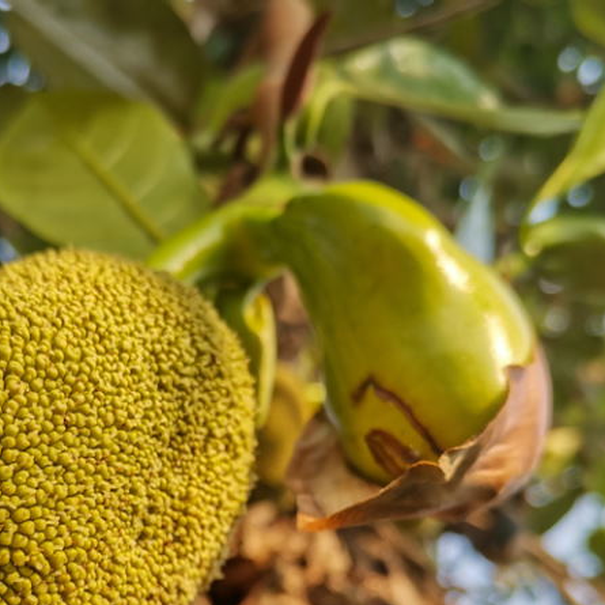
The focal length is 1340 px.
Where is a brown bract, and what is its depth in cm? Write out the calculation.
Location: (426, 481)
Opposite edges: (298, 503), (545, 430)
Size in pixels = √((545 − 298)² + (503 − 430)²) = 258 px
True size ≈ 7.1 cm
Depth = focal length × true size ÷ size in pixels = 1340 × 7.1 ÷ 258 = 36.9 cm
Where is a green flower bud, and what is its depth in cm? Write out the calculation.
Location: (401, 324)
Opposite edges: (336, 188), (456, 446)
Size in pixels = √((456 − 336)² + (446 − 188)²) = 285 px
True size ≈ 7.9 cm
Depth = focal length × true size ÷ size in pixels = 1340 × 7.9 ÷ 285 = 37.1 cm
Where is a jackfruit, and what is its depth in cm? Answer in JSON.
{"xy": [16, 483], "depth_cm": 32.4}
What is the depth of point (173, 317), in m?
0.368
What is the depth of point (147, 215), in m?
0.458
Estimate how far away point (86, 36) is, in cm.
50.4
